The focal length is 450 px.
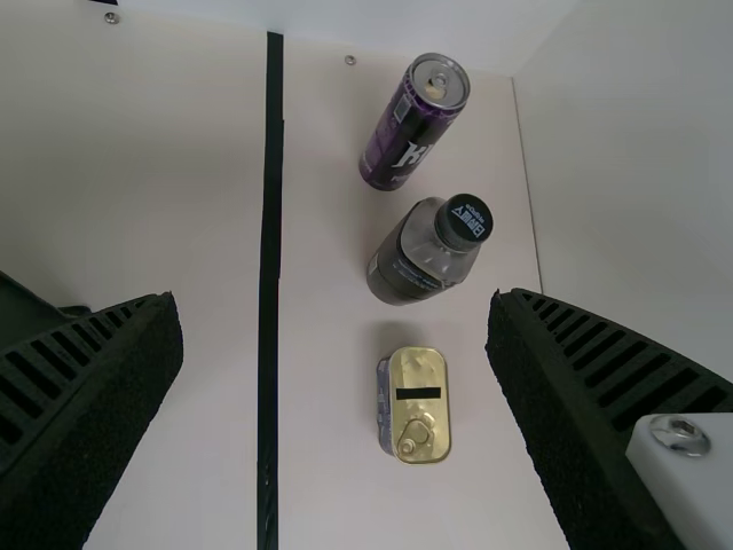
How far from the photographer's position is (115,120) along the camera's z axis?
1.432 feet

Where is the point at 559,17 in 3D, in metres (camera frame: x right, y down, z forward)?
(0.220, -0.294, 0.510)

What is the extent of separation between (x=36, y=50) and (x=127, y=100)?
0.094 meters

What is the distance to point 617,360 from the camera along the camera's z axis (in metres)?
0.081

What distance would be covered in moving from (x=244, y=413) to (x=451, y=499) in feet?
0.703

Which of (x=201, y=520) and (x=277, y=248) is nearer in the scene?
(x=201, y=520)

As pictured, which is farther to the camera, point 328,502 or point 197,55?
point 197,55

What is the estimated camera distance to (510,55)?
0.565 meters

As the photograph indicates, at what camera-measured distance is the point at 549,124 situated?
1.740 feet

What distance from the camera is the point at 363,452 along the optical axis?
0.419 metres

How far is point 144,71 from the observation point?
459mm

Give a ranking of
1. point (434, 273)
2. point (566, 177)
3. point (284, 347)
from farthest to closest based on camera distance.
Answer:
point (566, 177) > point (284, 347) > point (434, 273)

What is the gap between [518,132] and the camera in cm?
58.0

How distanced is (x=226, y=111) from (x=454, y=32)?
0.923ft

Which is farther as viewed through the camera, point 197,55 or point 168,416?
point 197,55

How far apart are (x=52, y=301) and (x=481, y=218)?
1.188ft

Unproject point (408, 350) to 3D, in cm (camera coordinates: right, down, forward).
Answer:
(3.7, 6.9, 40.9)

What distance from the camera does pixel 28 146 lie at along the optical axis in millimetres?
408

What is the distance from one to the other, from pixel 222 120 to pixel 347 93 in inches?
5.80

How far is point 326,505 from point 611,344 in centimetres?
37.5

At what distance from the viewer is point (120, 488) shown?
35.8 cm

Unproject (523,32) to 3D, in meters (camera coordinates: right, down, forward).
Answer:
(0.187, -0.288, 0.531)

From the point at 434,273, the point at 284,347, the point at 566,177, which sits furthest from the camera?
the point at 566,177
